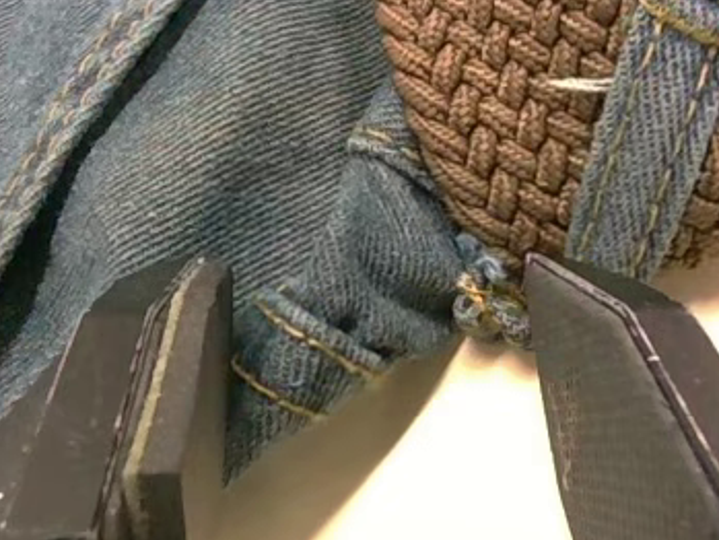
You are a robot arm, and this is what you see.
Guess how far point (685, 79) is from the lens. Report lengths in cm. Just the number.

9.0

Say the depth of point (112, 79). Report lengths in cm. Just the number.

10.3

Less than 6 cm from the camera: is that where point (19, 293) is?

nope

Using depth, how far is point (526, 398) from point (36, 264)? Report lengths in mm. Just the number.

65

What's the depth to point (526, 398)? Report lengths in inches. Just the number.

4.1

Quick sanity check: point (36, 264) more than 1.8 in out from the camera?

yep

